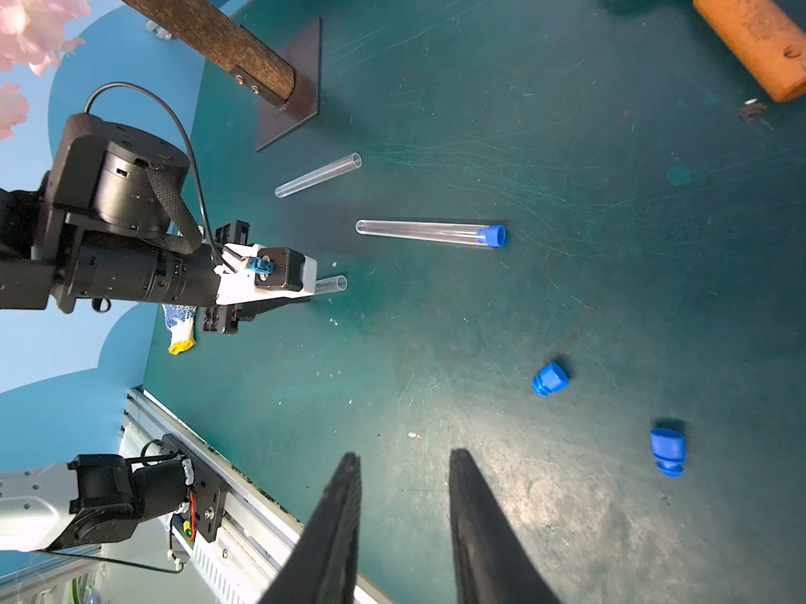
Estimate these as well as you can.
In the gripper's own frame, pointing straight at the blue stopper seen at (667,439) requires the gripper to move down.
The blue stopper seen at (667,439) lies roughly 18cm from the fingertips.
